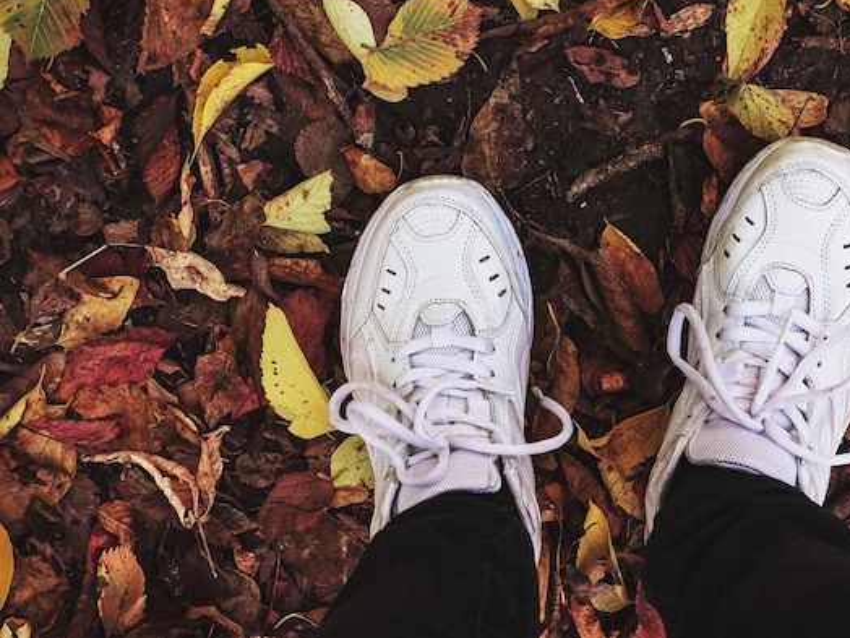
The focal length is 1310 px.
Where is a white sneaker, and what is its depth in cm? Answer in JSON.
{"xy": [789, 323], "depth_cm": 71.0}
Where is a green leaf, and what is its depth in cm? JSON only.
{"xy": [425, 41], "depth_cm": 73.4}
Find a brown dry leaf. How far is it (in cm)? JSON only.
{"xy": [193, 273], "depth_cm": 75.5}
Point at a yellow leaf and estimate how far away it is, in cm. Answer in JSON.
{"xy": [291, 379], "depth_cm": 74.5}
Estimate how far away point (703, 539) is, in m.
0.625
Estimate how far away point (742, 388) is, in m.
0.714
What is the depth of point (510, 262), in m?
0.746
